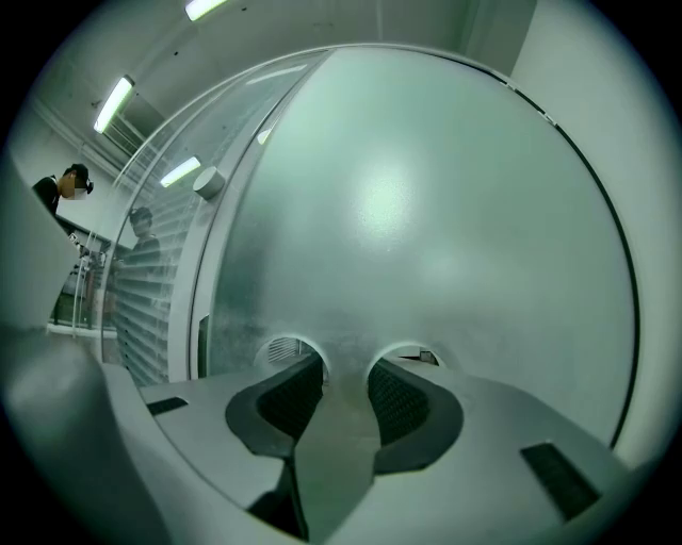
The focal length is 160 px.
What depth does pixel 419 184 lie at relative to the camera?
11.9cm

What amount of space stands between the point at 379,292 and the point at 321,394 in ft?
0.275

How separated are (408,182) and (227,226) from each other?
15.6 centimetres

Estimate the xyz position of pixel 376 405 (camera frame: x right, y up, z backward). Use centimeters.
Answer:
(2.3, -9.0, -8.9)

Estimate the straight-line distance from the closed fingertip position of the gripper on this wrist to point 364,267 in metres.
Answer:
0.060

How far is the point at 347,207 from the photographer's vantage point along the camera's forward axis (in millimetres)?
119

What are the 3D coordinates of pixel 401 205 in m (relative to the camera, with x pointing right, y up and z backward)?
(0.046, 0.051, -0.116)

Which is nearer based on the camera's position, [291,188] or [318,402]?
[318,402]

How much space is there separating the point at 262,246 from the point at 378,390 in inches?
5.21

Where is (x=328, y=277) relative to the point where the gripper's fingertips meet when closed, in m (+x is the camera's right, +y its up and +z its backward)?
(-0.002, 0.049, -0.004)

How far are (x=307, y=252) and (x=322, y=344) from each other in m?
0.065

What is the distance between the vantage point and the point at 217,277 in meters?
0.105

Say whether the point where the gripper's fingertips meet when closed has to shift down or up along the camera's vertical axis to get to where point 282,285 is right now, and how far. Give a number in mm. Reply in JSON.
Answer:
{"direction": "up", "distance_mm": 43}

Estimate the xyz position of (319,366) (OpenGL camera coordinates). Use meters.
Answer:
(-0.015, -0.064, -0.098)

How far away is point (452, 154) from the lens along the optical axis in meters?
0.124

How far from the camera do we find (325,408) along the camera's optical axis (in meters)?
0.096

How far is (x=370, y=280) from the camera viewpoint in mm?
109

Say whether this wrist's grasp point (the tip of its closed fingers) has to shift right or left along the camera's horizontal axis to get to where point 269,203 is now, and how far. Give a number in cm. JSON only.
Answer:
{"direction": "left", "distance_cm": 5.5}

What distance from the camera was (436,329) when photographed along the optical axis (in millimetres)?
100

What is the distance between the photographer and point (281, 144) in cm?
13.9

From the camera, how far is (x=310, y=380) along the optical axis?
0.089m

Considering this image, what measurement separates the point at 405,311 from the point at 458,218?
3.50 inches

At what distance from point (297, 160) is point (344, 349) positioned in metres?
0.166
